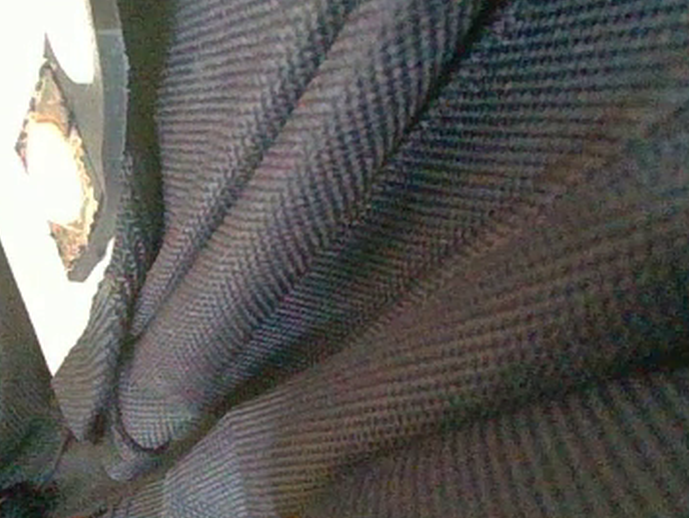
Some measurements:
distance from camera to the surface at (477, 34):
67 mm
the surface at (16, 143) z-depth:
120 mm
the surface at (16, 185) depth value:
123 mm
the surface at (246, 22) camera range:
78 mm
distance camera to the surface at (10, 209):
127 mm
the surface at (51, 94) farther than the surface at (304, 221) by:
26 mm
